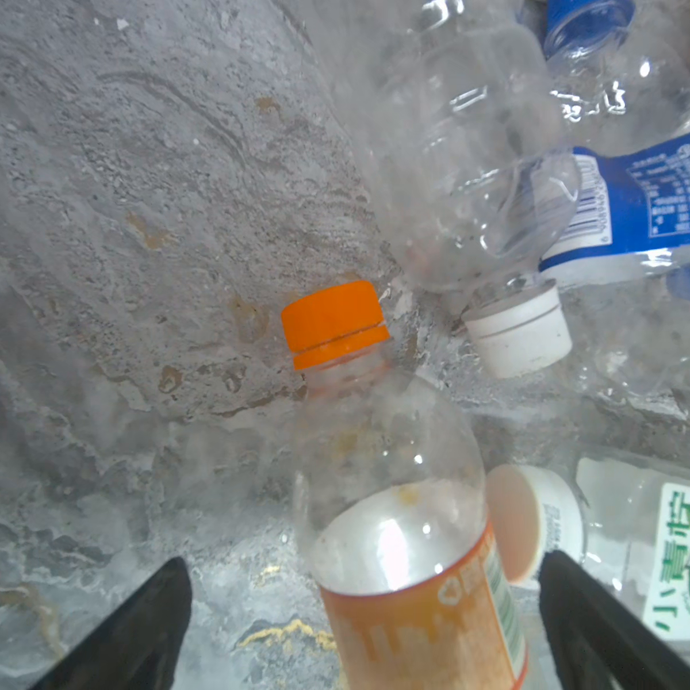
Prompt: Side offset from my fingertips to the blue-capped bottle near (638, 267)?
Response: 9.7 cm right

Prompt: Is the white cap near (520, 336) within a radius of 20 cm around the gripper fingertips? Answer yes or no.
Response: yes

Prompt: tcp to the blue-capped bottle near (638, 267) along the approach axis, how far
Response: around 7.0 cm

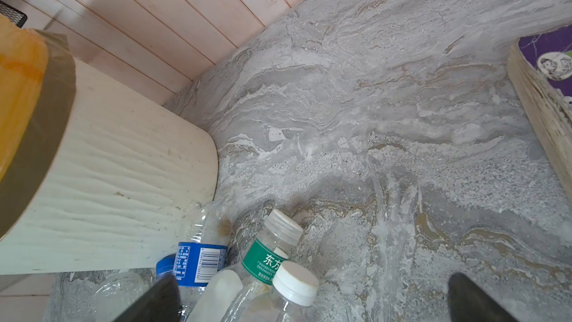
Prompt: Side offset from my fingertips to the blue-capped bottle near (200, 256)?
Response: 12.4 cm left

Prompt: tcp to the blue-capped bottle near (200, 256) along the approach axis, how far
Response: around 15.6 cm

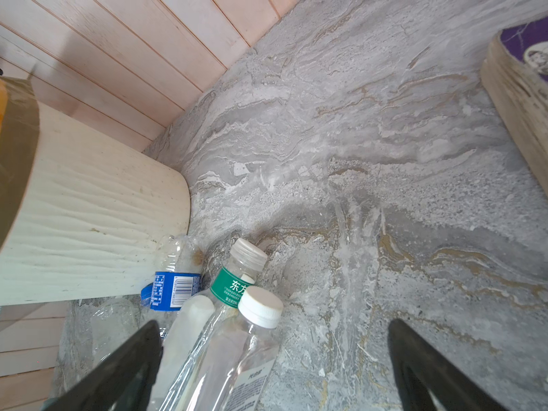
Prompt: Side offset from my fingertips to the bottle near (226, 387)?
Response: 3.5 cm left

Prompt: tcp to the bottle near (226, 387) along the approach axis, how far
Response: around 4.0 cm

